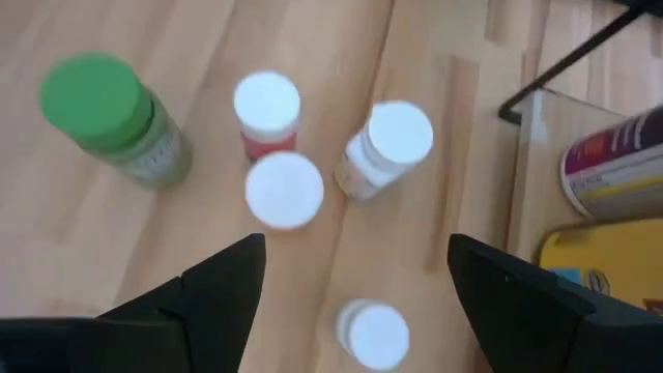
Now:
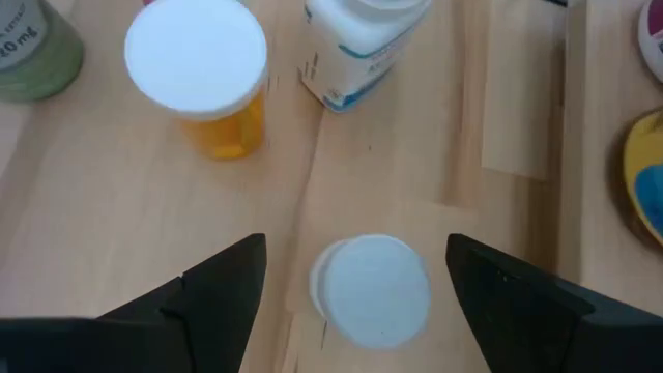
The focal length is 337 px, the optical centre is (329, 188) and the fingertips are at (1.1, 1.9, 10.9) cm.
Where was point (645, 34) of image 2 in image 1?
[563, 174]
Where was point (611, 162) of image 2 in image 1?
[533, 259]
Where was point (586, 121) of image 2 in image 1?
[521, 228]
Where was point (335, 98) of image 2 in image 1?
[356, 197]
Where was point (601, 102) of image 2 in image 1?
[532, 215]
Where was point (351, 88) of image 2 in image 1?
[368, 195]
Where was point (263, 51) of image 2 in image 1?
[321, 188]
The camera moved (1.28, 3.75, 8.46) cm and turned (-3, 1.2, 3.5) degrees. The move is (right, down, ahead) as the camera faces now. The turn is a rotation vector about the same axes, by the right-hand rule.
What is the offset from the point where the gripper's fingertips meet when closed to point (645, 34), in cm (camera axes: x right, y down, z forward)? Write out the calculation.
In image 1: (563, 174)
Lens distortion: small
Without the rotation = (563, 174) rotated by (3, -1.2, -3.5) degrees = (552, 143)
Shift in y = 143 - 34 = 109 px
Pixels from centre = 143 - 188 = -45 px
Depth = (focal length * move down - pixels from centre * move ahead) / shift = (337 * 3.75 - (-45) * 8.46) / 109 = (1263.75 - (-380.7)) / 109 = 1644.45 / 109 = 15.1 cm
Right of the camera = (x - centre x) * depth / focal length = (645 - 329) * 15.1 / 337 = 14.2 cm
Down from the camera = (y - centre y) * depth / focal length = (34 - 188) * 15.1 / 337 = -6.9 cm
From the fingertips = (right, down, depth) - fingertips = (14.2, -6.9, 15.1) - (1.1, 1.9, 10.9) = (13.1, -8.8, 4.2) cm
Would the fingertips close on that exact spot? no
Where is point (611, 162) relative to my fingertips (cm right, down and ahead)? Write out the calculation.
In image 1: (533, 259)
Lens distortion: small
Without the rotation = (533, 259) rotated by (3, -1.2, -3.5) degrees = (525, 228)
Shift in x = 525 - 611 = -86 px
Pixels from centre = 525 - 329 = 196 px
Depth = (focal length * move right - pixels from centre * move ahead) / shift = (337 * 1.28 - 196 * 8.46) / (-86) = (431.36 - 1658.16) / (-86) = -1226.8 / (-86) = 14.3 cm
Right of the camera ≈ 12.2 cm
Down from the camera ≈ -1.1 cm
From the fingertips = (right, down, depth) - fingertips = (12.2, -1.1, 14.3) - (1.1, 1.9, 10.9) = (11.1, -3.0, 3.4) cm
Would the fingertips close on that exact spot? no
